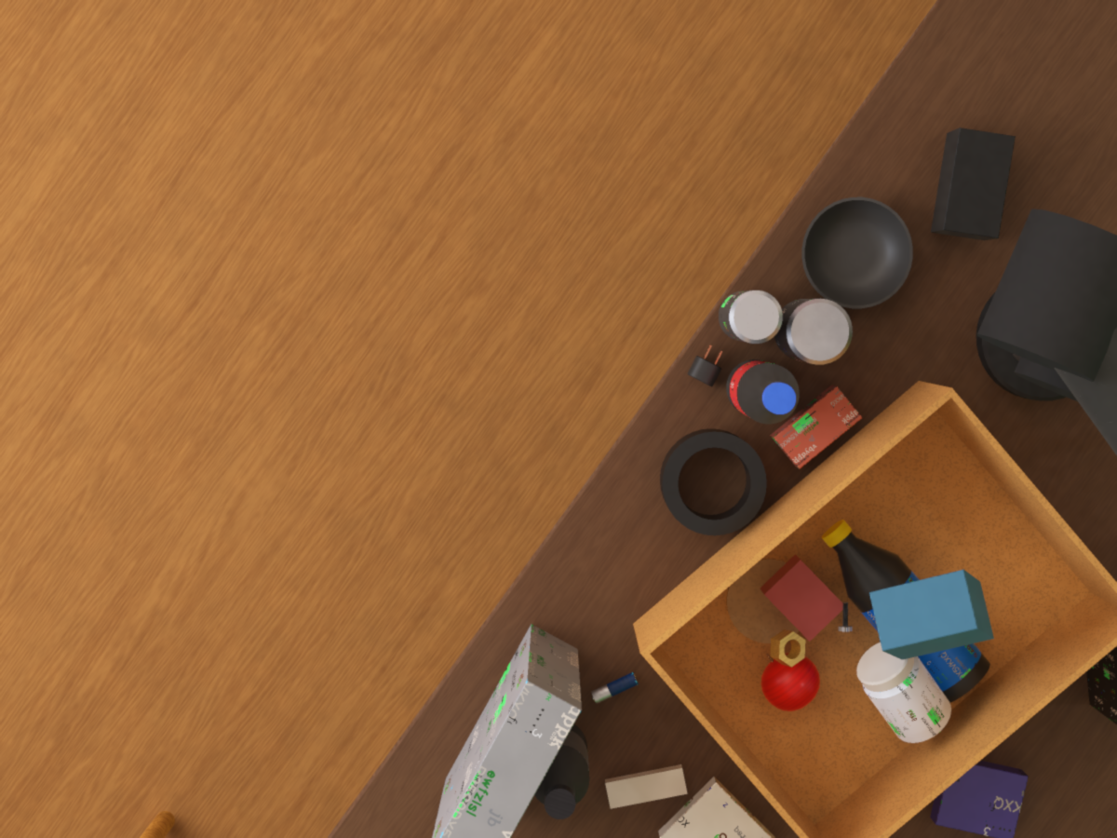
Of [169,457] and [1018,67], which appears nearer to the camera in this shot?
[1018,67]

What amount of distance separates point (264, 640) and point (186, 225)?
60.5cm

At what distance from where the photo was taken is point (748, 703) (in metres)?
2.036

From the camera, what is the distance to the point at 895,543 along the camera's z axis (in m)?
2.026

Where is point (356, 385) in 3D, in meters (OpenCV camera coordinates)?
(-0.289, -0.049, 2.716)

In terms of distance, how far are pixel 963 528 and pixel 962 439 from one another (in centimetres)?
9.7

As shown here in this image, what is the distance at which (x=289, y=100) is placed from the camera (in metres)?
2.691

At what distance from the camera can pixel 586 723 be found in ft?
6.693

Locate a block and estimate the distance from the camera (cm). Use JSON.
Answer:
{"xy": [645, 786], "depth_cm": 202.8}

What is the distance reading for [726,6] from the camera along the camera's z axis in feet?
8.804

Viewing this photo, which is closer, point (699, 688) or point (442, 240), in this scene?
point (699, 688)

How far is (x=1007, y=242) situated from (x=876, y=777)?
58.7 cm

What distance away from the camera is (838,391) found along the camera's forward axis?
1982 mm

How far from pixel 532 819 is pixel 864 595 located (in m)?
0.433

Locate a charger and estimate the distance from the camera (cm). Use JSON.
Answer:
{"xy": [705, 369], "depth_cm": 199.3}

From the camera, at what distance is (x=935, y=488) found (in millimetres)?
2022

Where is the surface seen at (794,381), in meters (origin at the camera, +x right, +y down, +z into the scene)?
(0.233, -0.037, 1.873)

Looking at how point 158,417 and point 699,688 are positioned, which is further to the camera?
point 158,417

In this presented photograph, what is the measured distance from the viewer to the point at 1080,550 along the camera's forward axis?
6.111 feet
